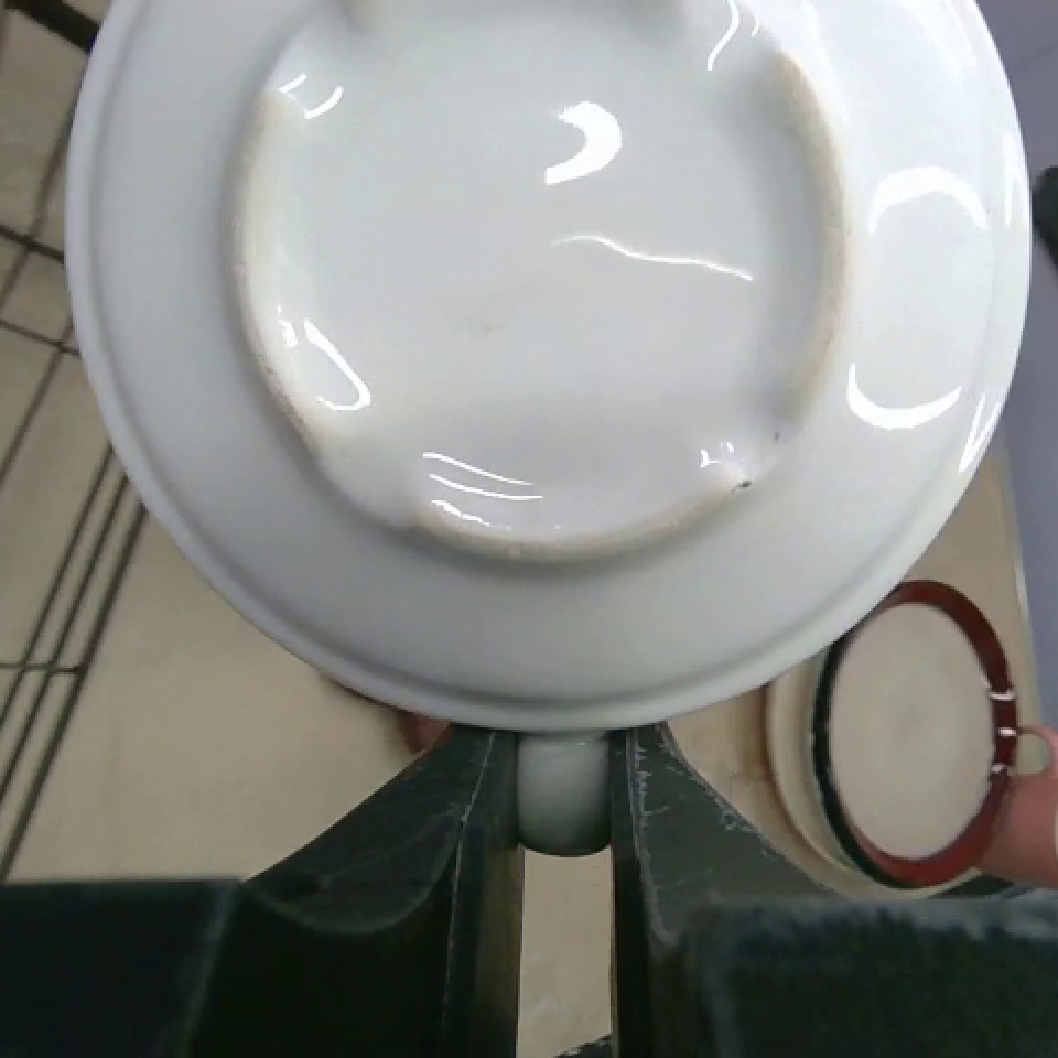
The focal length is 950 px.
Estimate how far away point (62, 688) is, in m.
0.403
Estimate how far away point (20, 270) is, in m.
0.415
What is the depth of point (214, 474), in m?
0.099
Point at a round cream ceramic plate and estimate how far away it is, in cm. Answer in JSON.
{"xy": [552, 270], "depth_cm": 9.5}
